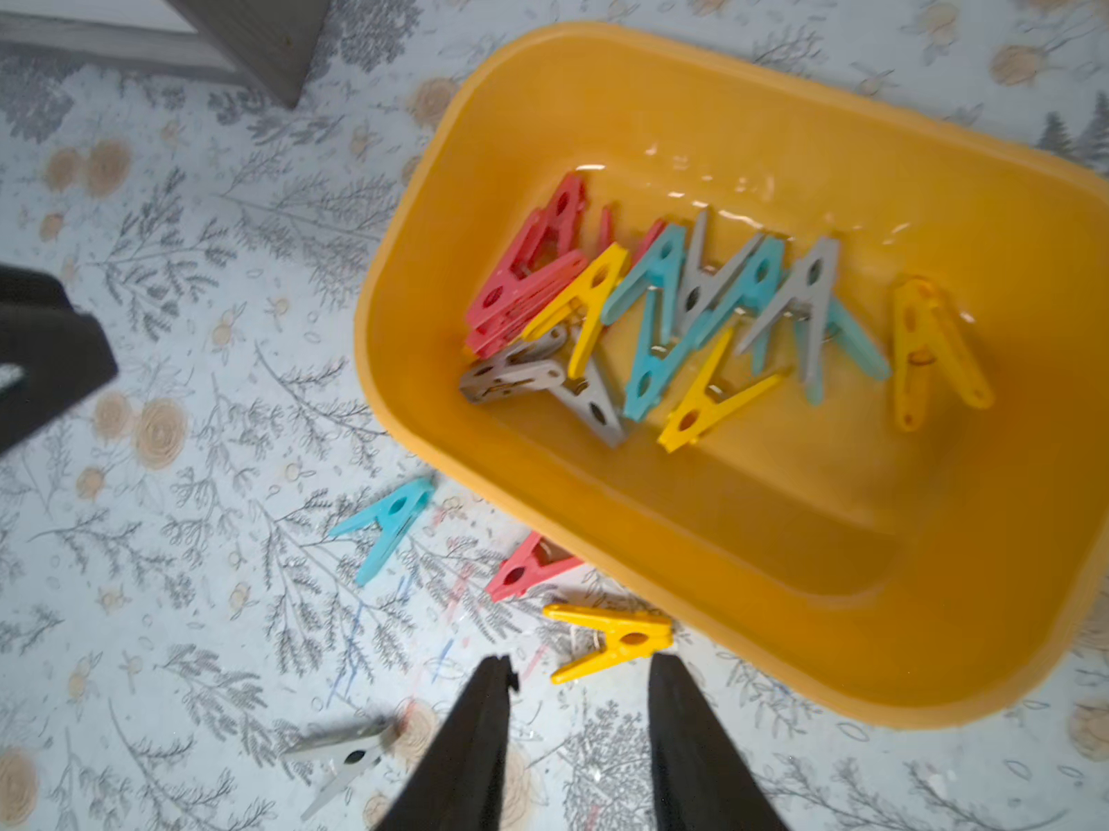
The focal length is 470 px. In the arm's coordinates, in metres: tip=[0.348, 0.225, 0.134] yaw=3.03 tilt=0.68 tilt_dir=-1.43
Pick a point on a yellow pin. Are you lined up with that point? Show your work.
Yellow pin: pixel (610, 636)
Where the gripper would land, going straight down: (633, 588)
Gap right in the picture ~ -0.009 m
Gap up in the picture ~ -0.018 m
Picture right, in the arm's axes = (cos(yaw), sin(yaw)) = (cos(3.03), sin(3.03)) = (-0.994, 0.111)
Picture up, in the arm's axes = (-sin(yaw), cos(yaw)) = (-0.111, -0.994)
Move = gap right * picture right + gap up * picture up = -0.009 * (-0.994, 0.111) + (-0.018) * (-0.111, -0.994) = (0.011, 0.017) m
New position = tip + move = (0.348, 0.225) + (0.011, 0.017) = (0.359, 0.242) m
Distance to move = sqrt(0.011**2 + 0.017**2) = 0.02025 m
Lined up (within 0.02 m)? 0.02025 >= 0.02, so no
